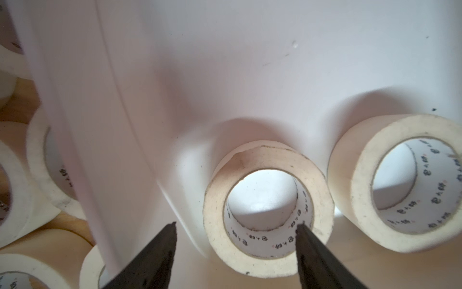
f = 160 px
How deep is the tape roll at (419, 220) relative to the fingertips, in the gripper's pointing direction in cm? 4.2 cm.
How deep is the cream masking-tape roll at (47, 255) relative to the fingertips, in the gripper's pointing direction in cm? 3.1 cm.
How much up-down offset separates the cream masking-tape roll at (47, 255) from the TCP's approach line in the tool frame in cm? Down by 7.7 cm.
how much to nudge the hand left or right for the cream masking-tape roll at (47, 255)
(Unit: cm) Left by 18.1 cm.
Which direction and how far sideways to align the fingertips with the tape roll at (419, 220) in cm? Right by 17.7 cm.
